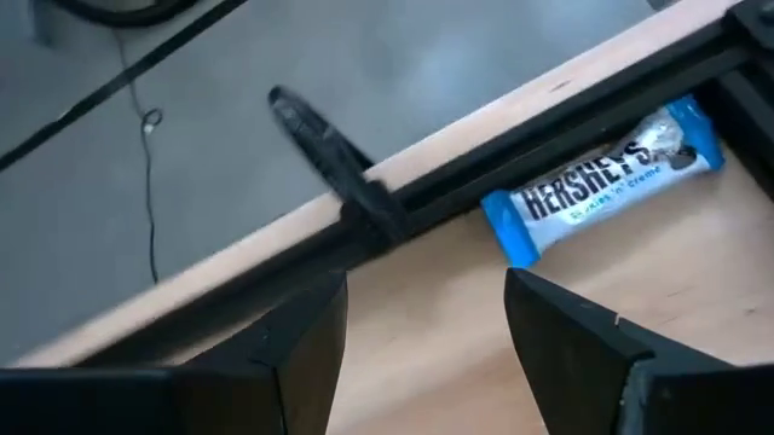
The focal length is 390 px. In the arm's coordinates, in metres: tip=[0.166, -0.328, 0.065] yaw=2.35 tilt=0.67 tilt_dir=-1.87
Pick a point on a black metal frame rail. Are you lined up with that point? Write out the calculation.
Black metal frame rail: pixel (716, 65)
Going straight down, the gripper lands at: (475, 291)
Error right in the picture ≈ 0.096 m
Error up in the picture ≈ 0.081 m
Picture right, in the arm's axes = (cos(yaw), sin(yaw)) = (cos(2.35), sin(2.35)) = (-0.703, 0.711)
Picture up, in the arm's axes = (-sin(yaw), cos(yaw)) = (-0.711, -0.703)
Move = error right * picture right + error up * picture up = 0.096 * (-0.703, 0.711) + 0.081 * (-0.711, -0.703) = (-0.125, 0.011) m
Goal = tip + move = (0.166, -0.328) + (-0.125, 0.011) = (0.041, -0.317) m
Distance to move = sqrt((-0.125)^2 + 0.011^2) = 0.125 m
Lined up (within 0.02 m)? 0.125 >= 0.02, so no
